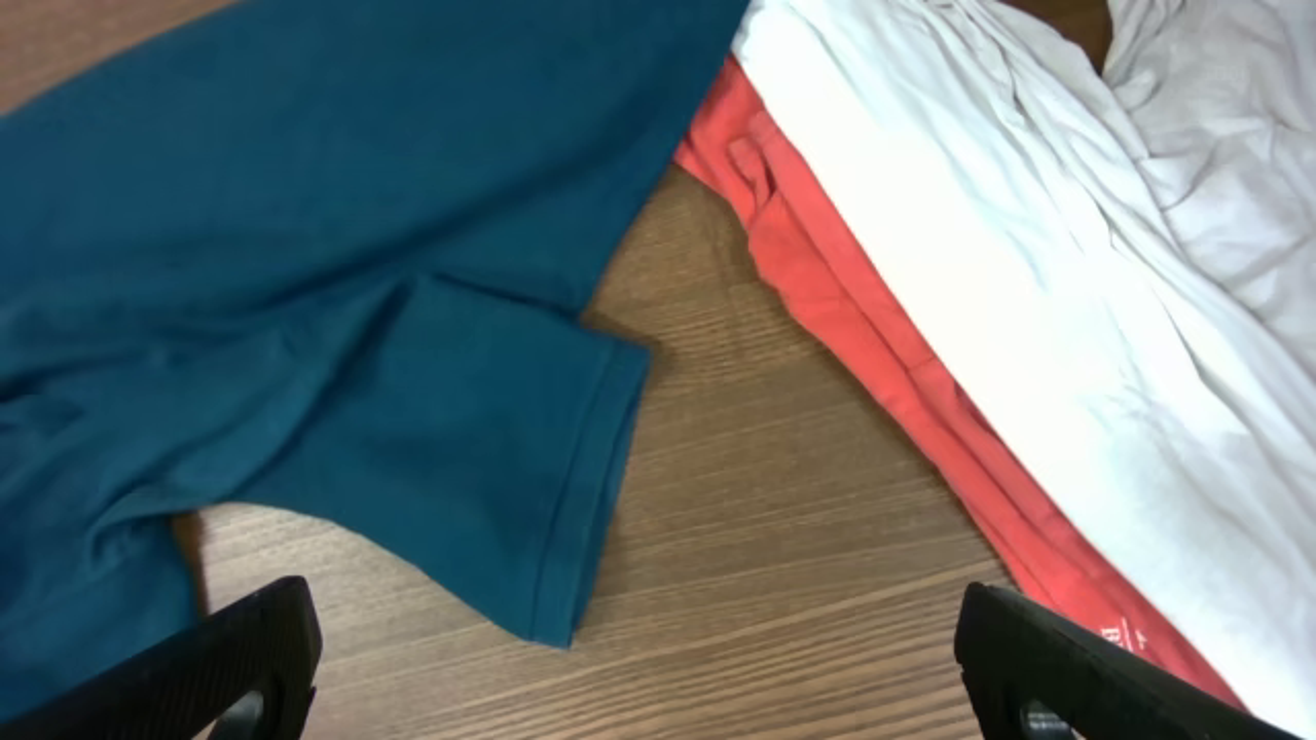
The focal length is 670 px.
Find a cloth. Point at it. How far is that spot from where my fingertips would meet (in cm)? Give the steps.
Where the fingertips would meet: at (650, 613), depth: about 9.5 cm
Cloth: at (957, 126), depth: about 31.3 cm
Ahead = object depth - fingertip depth = 31.3 - 9.5 = 21.8 cm
Right of the fingertips: about 14.5 cm
Down from the fingertips: about -14.9 cm
Distance = sqrt(ahead^2 + right^2 + down^2) = sqrt(21.8^2 + 14.5^2 + (-14.9)^2) = 30.1 cm
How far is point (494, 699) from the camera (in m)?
0.331
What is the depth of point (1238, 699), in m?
0.280
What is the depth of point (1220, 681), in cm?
28.2
